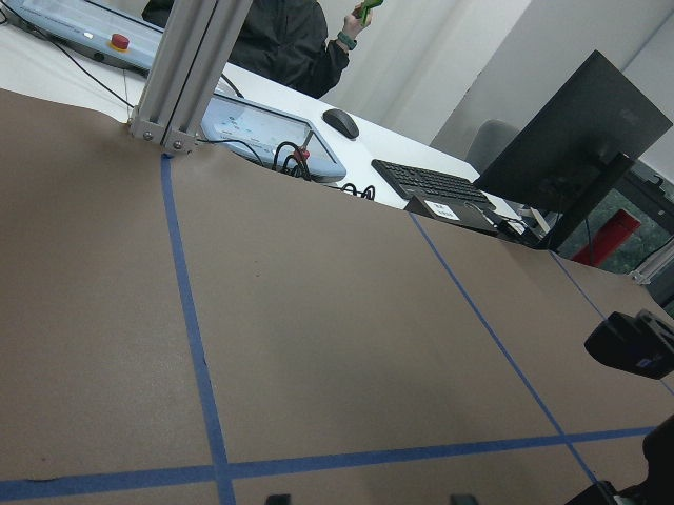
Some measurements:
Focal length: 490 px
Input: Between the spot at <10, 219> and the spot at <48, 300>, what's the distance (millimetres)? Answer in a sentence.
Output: distance from the spot at <10, 219> to the spot at <48, 300> is roughly 84 mm
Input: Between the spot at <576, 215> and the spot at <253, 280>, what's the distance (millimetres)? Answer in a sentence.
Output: distance from the spot at <576, 215> to the spot at <253, 280> is roughly 891 mm
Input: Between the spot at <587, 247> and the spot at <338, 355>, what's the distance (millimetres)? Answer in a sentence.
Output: distance from the spot at <587, 247> to the spot at <338, 355> is roughly 1075 mm
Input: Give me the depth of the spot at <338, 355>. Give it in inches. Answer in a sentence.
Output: Seen from the camera, the spot at <338, 355> lies at a depth of 17.3 in.
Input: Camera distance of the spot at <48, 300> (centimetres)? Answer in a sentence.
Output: Measured from the camera, the spot at <48, 300> is 32.9 cm away.
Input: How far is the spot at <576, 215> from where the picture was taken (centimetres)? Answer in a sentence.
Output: The z-distance from the camera to the spot at <576, 215> is 109.3 cm.
